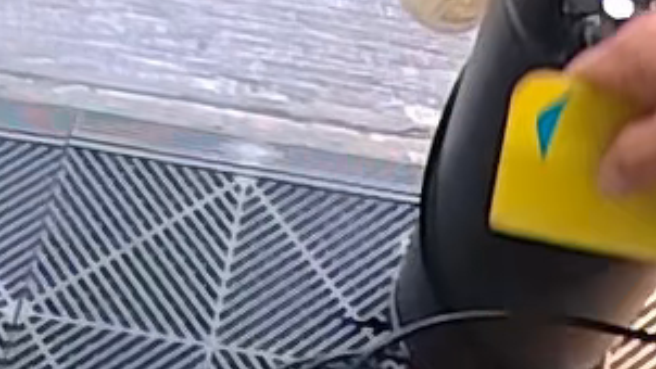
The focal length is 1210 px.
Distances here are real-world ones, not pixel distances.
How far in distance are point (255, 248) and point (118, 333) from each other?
0.163 m

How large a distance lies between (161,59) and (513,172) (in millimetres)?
928

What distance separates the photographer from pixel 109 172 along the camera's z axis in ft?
4.225

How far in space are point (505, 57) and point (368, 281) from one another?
500 mm

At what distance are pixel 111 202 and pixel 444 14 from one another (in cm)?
47.2

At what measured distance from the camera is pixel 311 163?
129.0 centimetres

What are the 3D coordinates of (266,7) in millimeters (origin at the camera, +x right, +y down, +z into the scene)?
(-74, -212, 1443)

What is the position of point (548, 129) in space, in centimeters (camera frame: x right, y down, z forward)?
(9.0, -2.3, 49.8)

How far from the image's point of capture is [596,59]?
0.485 m

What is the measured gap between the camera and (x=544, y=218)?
1.694ft

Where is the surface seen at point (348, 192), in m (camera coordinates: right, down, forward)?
(0.021, 0.008, 1.266)

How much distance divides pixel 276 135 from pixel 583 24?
0.644 metres

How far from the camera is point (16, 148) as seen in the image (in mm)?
1302

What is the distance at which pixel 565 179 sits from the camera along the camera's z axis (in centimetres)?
50.7

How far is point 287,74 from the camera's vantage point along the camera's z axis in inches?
54.18

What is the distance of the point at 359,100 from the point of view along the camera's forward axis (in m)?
1.359

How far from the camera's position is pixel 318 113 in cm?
134.0
